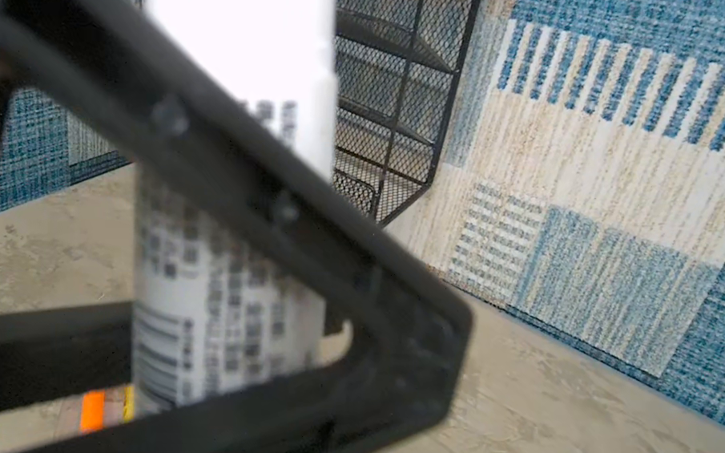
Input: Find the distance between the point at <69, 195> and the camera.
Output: 0.575 m
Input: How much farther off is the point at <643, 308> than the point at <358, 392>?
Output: 0.505 m
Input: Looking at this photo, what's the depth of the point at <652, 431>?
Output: 0.505 m
